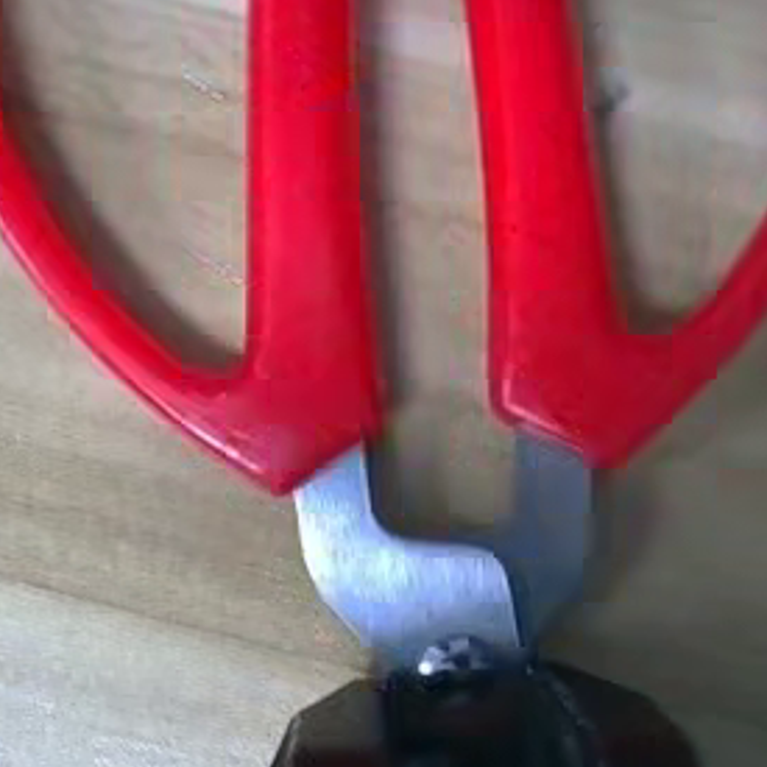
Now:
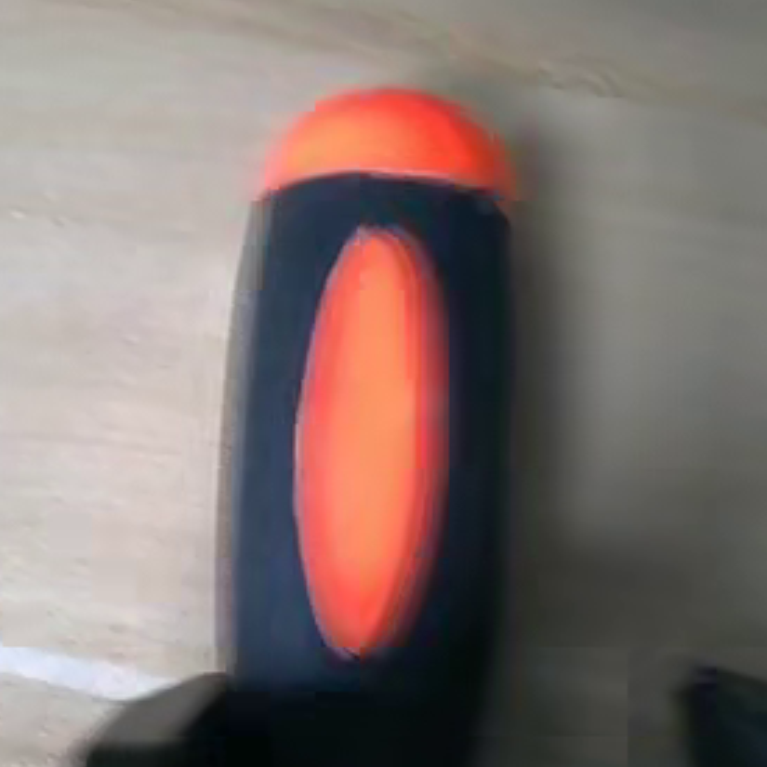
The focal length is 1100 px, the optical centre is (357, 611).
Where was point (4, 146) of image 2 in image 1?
out of view
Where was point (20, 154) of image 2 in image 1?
out of view
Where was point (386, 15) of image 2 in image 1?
out of view
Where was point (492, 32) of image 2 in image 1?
out of view
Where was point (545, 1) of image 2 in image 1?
out of view
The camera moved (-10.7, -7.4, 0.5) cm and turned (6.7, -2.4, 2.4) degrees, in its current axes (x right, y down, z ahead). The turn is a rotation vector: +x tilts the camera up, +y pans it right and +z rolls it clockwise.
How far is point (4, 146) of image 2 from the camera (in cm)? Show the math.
In image 1: out of view, so can't triangulate
Estimated depth: about 11.8 cm
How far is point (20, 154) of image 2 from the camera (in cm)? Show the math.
In image 1: out of view, so can't triangulate
Estimated depth: about 11.7 cm
